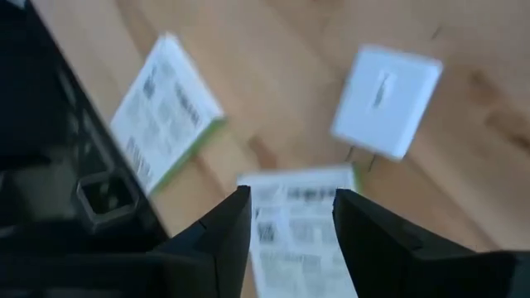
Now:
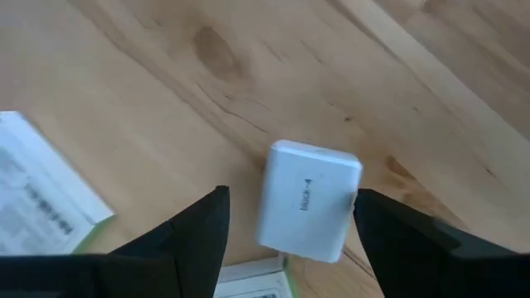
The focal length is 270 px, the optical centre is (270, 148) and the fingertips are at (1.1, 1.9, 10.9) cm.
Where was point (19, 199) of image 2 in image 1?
[170, 95]
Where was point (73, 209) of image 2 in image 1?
[200, 105]
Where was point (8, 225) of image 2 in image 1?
[162, 114]
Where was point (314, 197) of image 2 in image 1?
[387, 93]
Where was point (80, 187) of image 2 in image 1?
[206, 91]
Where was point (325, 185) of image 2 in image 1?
[400, 82]
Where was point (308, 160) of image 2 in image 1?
[387, 60]
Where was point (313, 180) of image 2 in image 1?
[388, 77]
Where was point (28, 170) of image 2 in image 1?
[177, 74]
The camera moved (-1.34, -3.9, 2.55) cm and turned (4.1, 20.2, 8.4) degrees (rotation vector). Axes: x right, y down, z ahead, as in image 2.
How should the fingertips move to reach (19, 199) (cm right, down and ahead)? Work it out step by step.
In image 1: (170, 95)
Lens distortion: small
With the camera's turn undone = (170, 95) rotated by (-4.1, -20.2, -8.4) degrees = (34, 131)
Disparity in y = 131 - 199 = -68 px
Pixels from centre = 131 - 148 = -17 px
Depth = (focal length × move down - pixels from centre × move ahead) / disparity = (270 × (-3.9) - (-17) × 2.55) / (-68) = (-1053 - (-43.35)) / (-68) = -1009.65 / (-68) = 14.8 cm
Right of the camera ≈ -14.0 cm
Down from the camera ≈ 2.8 cm
Offset = (right, down, depth) - fingertips = (-14.0, 2.8, 14.8) - (1.1, 1.9, 10.9) = (-15.1, 0.9, 3.9) cm
Between the fingers? no
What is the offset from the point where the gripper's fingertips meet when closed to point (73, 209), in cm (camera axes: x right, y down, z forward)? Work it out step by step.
In image 1: (200, 105)
Lens distortion: small
With the camera's turn undone = (200, 105) rotated by (-4.1, -20.2, -8.4) degrees = (79, 139)
Disparity in y = 139 - 209 = -70 px
Pixels from centre = 139 - 148 = -9 px
Depth = (focal length × move down - pixels from centre × move ahead) / disparity = (270 × (-3.9) - (-9) × 2.55) / (-70) = (-1053 - (-22.95)) / (-70) = -1030.05 / (-70) = 14.7 cm
Right of the camera ≈ -10.9 cm
Down from the camera ≈ 3.4 cm
Offset = (right, down, depth) - fingertips = (-10.9, 3.4, 14.7) - (1.1, 1.9, 10.9) = (-12.0, 1.5, 3.8) cm
Between the fingers? no
